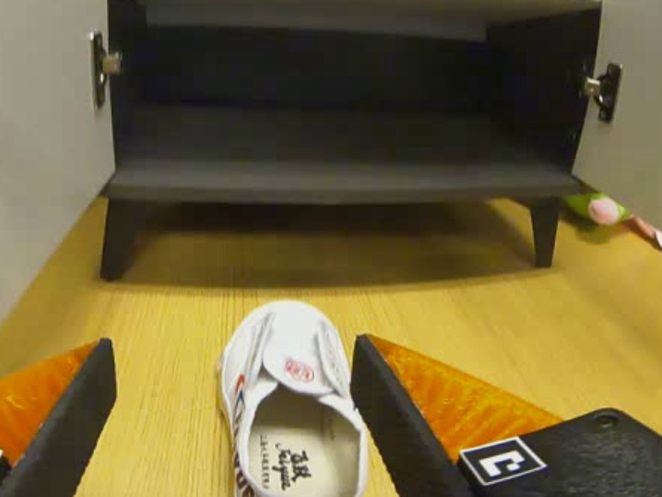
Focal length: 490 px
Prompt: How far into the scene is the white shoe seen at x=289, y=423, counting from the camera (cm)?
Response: 32.2

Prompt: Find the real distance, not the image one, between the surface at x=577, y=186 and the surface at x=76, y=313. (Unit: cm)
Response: 53.3

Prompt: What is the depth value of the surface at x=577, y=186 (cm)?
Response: 47.2

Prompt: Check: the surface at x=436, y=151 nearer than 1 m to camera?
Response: Yep.

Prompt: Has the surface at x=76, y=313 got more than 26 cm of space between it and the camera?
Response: Yep.

